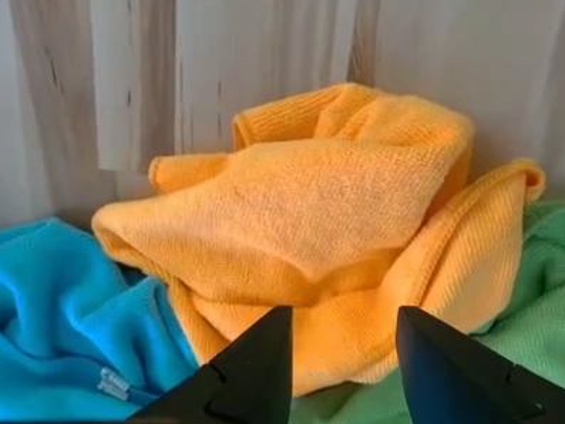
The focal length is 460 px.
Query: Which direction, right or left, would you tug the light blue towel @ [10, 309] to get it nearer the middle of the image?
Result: right
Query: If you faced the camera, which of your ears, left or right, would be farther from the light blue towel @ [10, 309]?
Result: left
